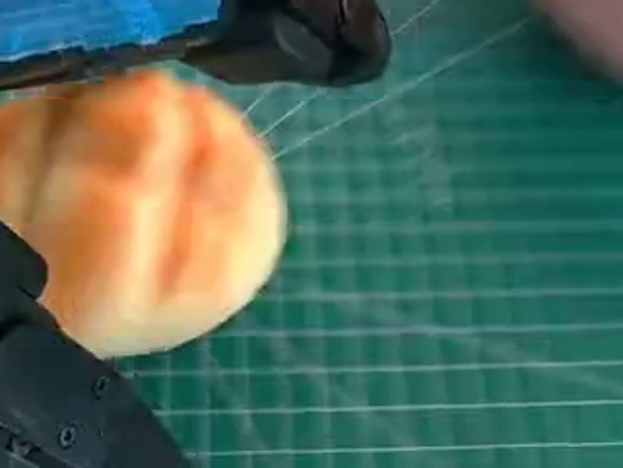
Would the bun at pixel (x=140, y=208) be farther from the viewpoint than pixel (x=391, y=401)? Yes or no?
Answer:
no
